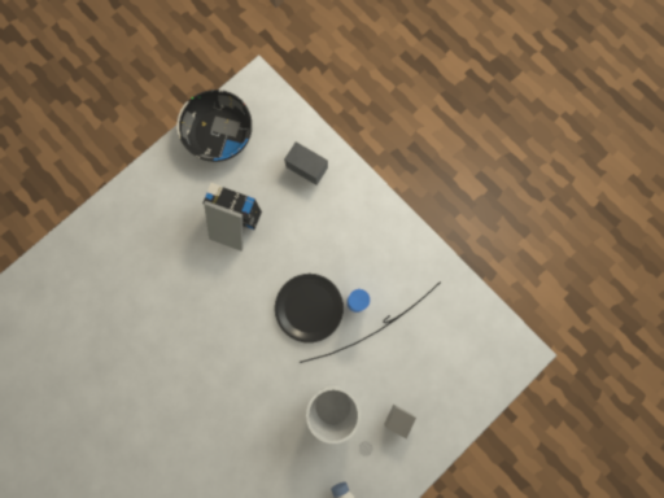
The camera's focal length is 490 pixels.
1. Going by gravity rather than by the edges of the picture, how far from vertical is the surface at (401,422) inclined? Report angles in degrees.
90
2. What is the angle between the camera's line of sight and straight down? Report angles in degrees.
9
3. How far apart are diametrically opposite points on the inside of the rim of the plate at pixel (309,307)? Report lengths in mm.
124
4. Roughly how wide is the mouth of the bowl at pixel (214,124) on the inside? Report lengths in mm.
139
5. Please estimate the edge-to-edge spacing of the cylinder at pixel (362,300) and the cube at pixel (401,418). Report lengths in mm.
181
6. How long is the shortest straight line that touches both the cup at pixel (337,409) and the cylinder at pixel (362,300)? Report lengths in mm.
133
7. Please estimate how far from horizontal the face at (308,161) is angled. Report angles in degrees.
0
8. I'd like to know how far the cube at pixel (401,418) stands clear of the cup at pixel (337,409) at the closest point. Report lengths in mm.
60
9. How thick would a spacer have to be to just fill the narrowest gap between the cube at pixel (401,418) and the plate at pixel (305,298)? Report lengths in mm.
172
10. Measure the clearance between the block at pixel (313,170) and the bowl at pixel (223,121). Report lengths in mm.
81
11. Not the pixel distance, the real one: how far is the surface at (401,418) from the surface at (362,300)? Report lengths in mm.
223
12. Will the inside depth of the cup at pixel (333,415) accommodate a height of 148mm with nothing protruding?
no
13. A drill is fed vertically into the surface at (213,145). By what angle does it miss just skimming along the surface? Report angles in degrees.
89
